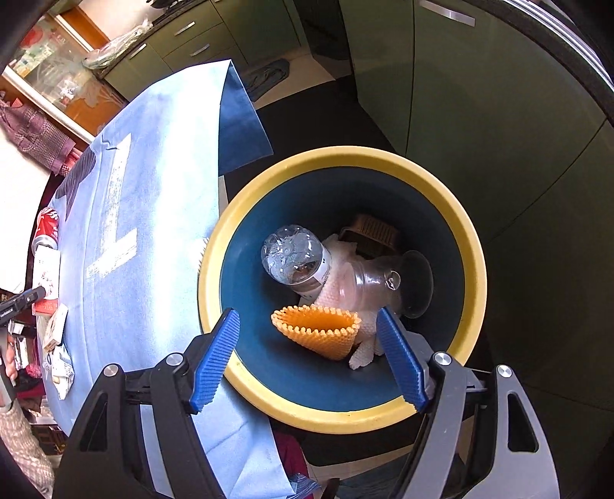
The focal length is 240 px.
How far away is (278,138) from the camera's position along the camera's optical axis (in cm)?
106.1

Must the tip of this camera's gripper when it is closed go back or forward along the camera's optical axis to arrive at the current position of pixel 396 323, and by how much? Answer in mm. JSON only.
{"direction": "back", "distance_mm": 36}

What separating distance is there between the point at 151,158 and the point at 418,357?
0.27 m

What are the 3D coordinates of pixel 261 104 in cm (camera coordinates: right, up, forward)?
(-25.7, 88.6, 119.2)

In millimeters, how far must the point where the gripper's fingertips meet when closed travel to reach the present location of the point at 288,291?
166

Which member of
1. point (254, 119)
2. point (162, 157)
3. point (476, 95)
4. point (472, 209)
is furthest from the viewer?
point (472, 209)

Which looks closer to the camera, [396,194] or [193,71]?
[396,194]

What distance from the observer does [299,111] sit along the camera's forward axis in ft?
3.52

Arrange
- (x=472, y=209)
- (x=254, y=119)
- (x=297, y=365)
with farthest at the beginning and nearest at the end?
(x=472, y=209) → (x=254, y=119) → (x=297, y=365)

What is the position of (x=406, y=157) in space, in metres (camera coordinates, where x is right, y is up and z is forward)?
(0.363, 0.341, 0.738)

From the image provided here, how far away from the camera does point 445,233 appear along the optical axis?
168 mm

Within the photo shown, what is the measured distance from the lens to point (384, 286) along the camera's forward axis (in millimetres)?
219

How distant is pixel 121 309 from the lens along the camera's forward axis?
15.7cm

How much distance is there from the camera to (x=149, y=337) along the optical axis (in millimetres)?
141

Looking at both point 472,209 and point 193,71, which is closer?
point 193,71

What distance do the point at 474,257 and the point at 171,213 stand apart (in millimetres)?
246

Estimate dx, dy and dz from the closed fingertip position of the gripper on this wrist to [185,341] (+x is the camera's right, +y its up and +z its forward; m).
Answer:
(-0.094, -0.033, 0.030)

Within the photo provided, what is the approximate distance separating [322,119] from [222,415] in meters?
1.16

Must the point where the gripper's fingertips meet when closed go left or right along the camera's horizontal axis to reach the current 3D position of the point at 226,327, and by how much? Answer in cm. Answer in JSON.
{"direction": "left", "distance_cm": 3.7}

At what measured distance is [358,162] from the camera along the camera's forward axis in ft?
0.63

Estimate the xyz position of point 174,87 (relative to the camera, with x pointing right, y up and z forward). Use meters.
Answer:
(-0.181, 0.230, 0.230)

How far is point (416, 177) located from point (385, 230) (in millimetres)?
82

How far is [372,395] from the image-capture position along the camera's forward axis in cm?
16.2

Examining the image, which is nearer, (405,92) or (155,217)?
(155,217)

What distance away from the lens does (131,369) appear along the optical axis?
0.14 meters

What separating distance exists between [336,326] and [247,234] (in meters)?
0.12

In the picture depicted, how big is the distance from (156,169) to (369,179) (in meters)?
0.20
